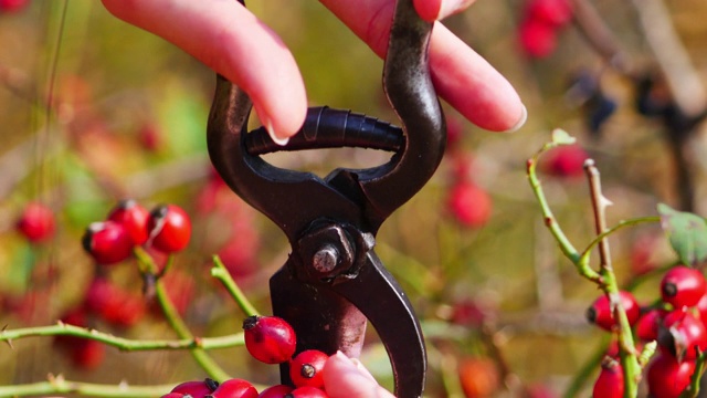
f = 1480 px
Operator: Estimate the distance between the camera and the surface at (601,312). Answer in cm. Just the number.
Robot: 40.8
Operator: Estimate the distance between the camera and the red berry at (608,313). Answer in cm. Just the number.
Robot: 40.9
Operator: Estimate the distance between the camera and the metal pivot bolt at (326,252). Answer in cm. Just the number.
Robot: 36.6
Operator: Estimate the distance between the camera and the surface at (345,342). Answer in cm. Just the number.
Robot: 38.2
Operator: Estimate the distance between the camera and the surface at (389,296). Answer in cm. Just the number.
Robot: 37.4
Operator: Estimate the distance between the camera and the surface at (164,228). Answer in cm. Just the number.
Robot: 46.1
